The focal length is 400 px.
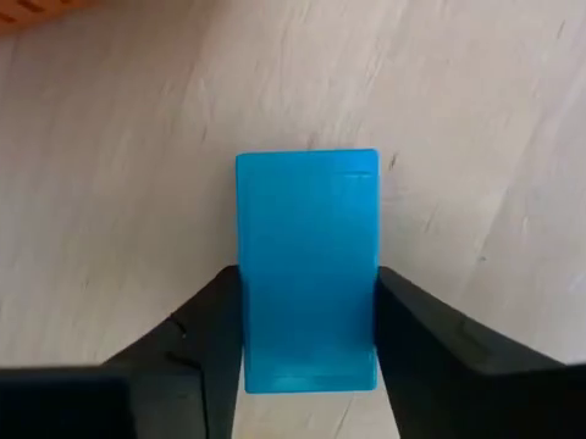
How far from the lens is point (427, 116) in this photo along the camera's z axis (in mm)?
110

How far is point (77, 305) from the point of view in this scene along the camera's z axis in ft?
0.359

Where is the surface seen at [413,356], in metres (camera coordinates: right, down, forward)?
(0.023, 0.026, 0.078)

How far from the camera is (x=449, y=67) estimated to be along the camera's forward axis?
0.356 feet

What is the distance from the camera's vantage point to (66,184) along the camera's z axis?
105 millimetres

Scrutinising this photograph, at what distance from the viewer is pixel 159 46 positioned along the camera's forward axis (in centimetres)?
10.2

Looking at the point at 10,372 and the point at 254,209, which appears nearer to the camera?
the point at 10,372

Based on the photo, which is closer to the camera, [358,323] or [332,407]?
[358,323]

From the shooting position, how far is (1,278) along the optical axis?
0.350ft

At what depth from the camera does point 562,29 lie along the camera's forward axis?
110 millimetres

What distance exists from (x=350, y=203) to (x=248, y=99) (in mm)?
39

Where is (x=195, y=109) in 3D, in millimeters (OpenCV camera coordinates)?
(-26, -30, 105)

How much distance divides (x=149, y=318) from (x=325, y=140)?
7.1 cm

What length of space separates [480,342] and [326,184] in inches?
1.83

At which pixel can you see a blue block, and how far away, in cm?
(307, 264), 9.7 cm

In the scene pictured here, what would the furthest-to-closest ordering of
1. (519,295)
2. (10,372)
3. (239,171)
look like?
1. (519,295)
2. (239,171)
3. (10,372)

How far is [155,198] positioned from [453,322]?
7.9cm

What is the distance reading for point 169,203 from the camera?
0.108 metres
